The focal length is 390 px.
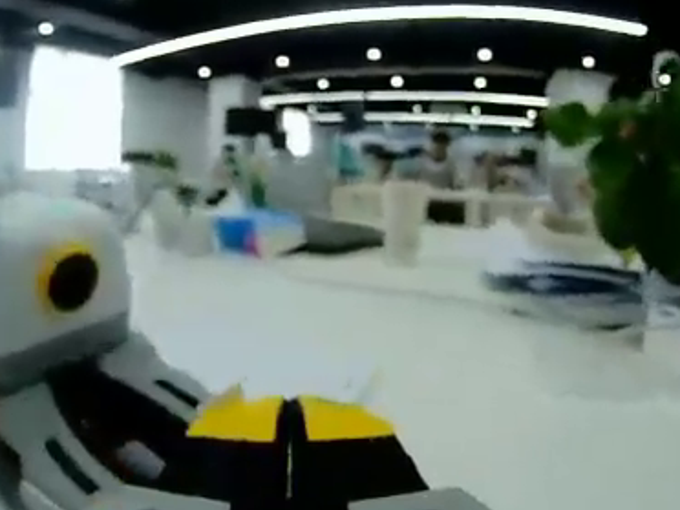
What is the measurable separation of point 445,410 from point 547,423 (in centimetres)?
7.0

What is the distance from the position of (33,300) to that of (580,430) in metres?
0.283

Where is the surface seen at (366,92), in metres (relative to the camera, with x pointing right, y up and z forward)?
(0.409, 2.199, 4.969)

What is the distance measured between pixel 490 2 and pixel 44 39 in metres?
5.089

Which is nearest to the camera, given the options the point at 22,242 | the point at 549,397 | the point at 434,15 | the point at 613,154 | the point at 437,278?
the point at 22,242

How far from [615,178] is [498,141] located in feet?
17.395

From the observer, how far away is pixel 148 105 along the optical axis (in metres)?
4.770

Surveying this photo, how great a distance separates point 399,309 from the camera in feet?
1.346

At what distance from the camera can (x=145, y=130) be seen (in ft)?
15.666

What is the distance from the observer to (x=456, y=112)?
16.489 ft

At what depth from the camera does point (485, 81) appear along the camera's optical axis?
493.1 centimetres

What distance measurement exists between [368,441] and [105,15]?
16.134 ft

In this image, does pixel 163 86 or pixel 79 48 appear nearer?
pixel 79 48

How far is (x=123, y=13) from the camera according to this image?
3.303m

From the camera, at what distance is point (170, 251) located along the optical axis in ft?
1.984

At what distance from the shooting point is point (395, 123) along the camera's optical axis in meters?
4.981

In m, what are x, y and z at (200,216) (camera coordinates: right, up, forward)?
(-0.236, 0.064, 0.627)

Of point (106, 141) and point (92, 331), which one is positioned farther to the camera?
point (106, 141)

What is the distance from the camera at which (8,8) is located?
217.2cm

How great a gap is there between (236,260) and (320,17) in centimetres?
384.7

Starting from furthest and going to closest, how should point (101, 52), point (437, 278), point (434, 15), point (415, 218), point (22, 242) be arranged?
point (101, 52) > point (434, 15) > point (415, 218) > point (437, 278) > point (22, 242)

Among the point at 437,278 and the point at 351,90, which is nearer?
the point at 437,278

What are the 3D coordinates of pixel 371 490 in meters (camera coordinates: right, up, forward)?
(0.008, -0.047, 0.067)
